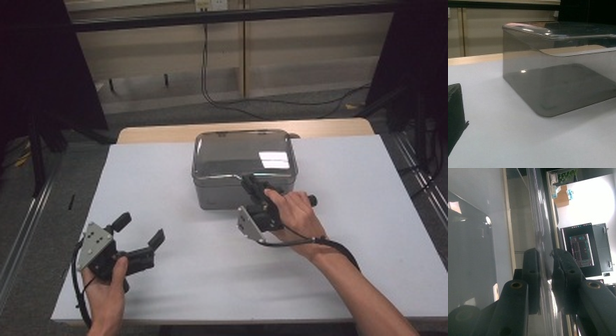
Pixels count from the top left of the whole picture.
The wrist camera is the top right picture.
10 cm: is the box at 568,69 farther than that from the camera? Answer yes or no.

yes

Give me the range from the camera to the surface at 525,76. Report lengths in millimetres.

294 mm

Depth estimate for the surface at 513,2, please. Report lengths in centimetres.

116.5 cm

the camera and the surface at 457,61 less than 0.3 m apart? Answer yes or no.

no

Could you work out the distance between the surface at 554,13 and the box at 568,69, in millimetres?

1708 mm

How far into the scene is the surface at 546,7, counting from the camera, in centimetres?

132.1 cm

